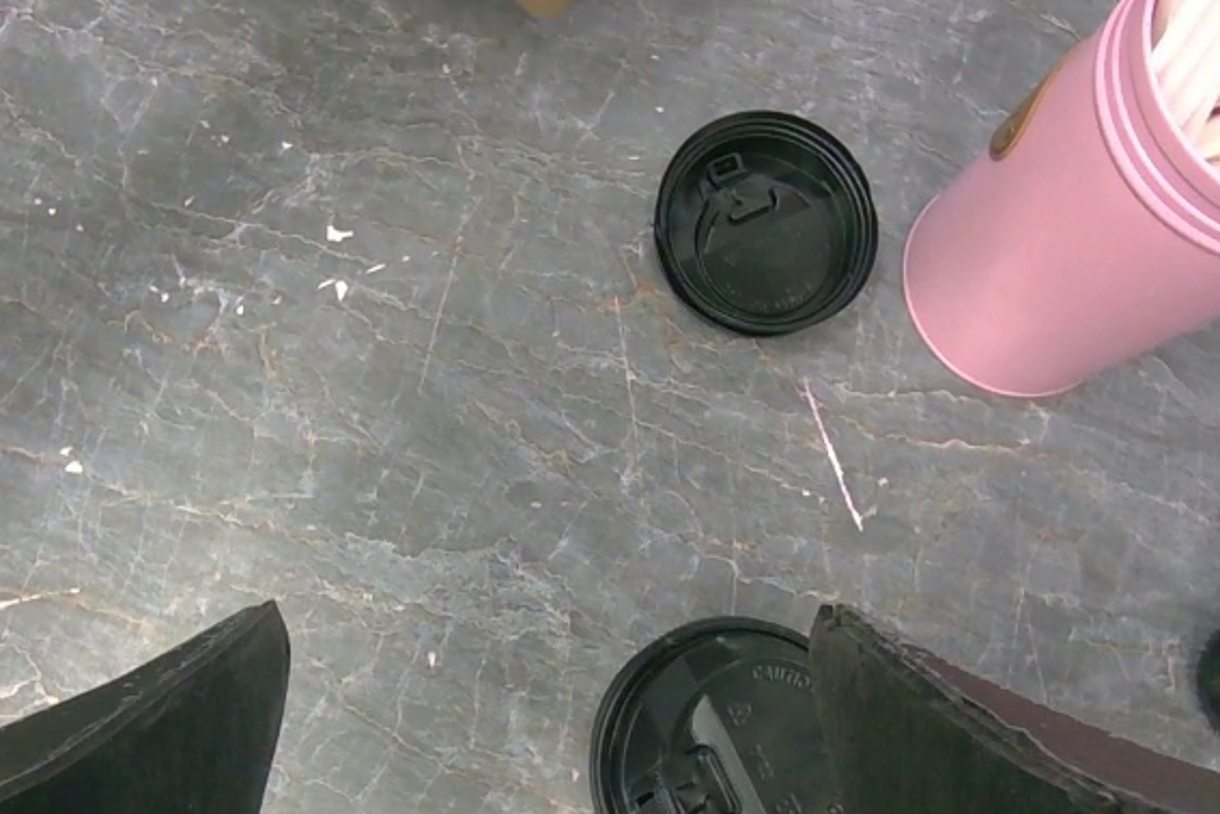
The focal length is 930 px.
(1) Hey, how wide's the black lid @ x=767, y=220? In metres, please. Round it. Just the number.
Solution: 0.09
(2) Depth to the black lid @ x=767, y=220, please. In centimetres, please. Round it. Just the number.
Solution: 39
